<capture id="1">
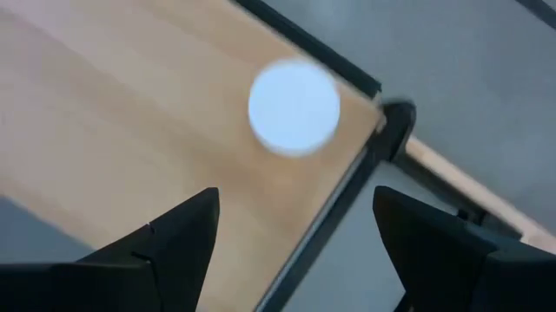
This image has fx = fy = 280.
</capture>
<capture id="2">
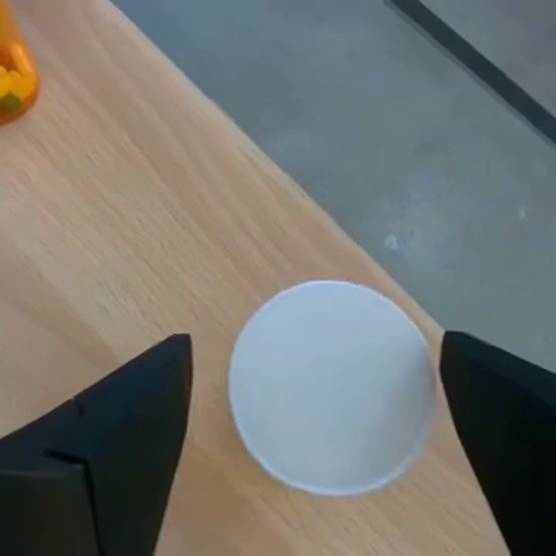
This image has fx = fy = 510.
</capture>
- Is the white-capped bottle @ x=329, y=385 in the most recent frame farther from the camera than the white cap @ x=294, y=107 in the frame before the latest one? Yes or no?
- no
